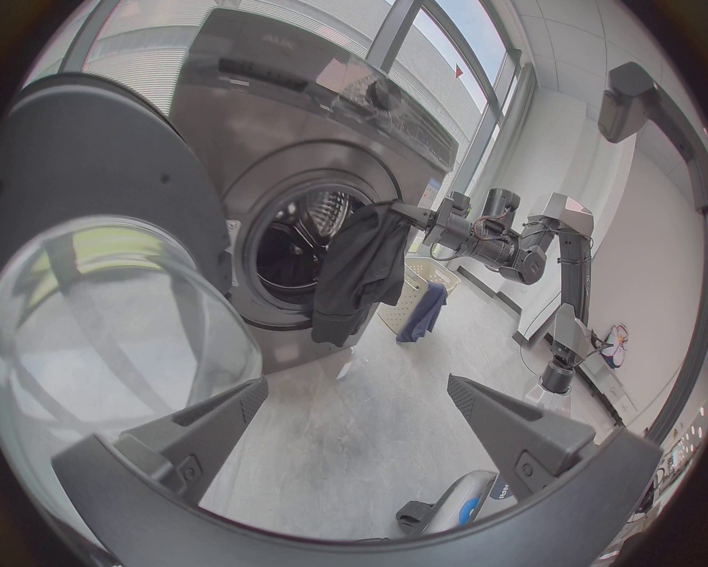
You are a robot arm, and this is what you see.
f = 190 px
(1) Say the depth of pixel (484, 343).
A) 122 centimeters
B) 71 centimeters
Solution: A)
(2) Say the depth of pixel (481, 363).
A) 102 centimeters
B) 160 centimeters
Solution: A)
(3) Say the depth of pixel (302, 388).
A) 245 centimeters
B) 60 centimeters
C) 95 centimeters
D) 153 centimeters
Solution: B)
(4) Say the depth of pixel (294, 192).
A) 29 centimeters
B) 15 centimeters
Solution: A)
